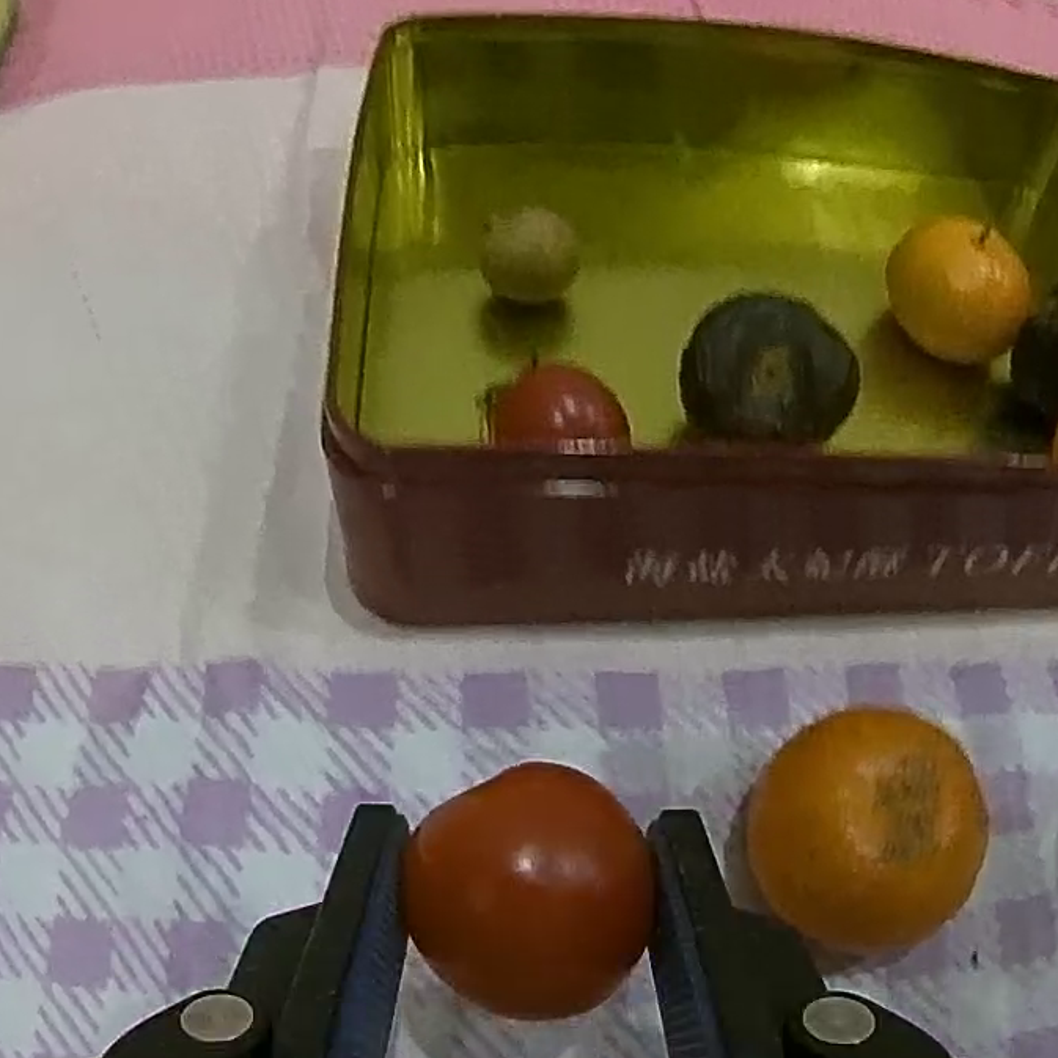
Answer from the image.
> Which side of the orange located at (868, 826), right or left in the camera view, faces away from the red tomato located at (527, 884)?
Right.
> If the frame were rotated by one half-turn, where would the red tomato located at (527, 884) sit relative to the orange located at (868, 826), left or right?
Right.
